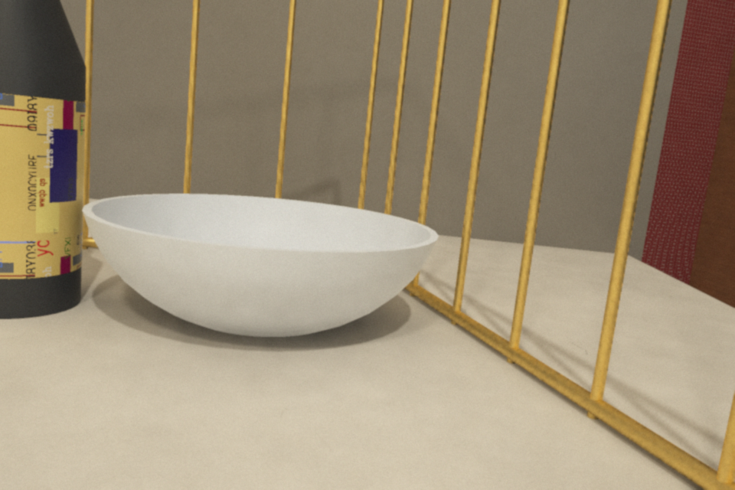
[request] Tell me how far into the scene the bowl located at (253, 273) sits, measured from the camera.
[reply] around 19.7 cm
[request] Please tell me whether the spot at pixel (619, 353) or the spot at pixel (449, 385) is farther from the camera.
[reply] the spot at pixel (619, 353)
[request] How far from the camera would you say the spot at pixel (276, 327) is?
[reply] around 22.1 cm
[request] closer one? the spot at pixel (282, 154) / the spot at pixel (519, 282)
[reply] the spot at pixel (519, 282)
[request] Now find how far the bowl located at (253, 273) is from the spot at pixel (276, 327).
[reply] around 3.1 cm
[request] what is distance between the spot at pixel (282, 154) and the spot at pixel (449, 385)
[reply] around 21.2 cm
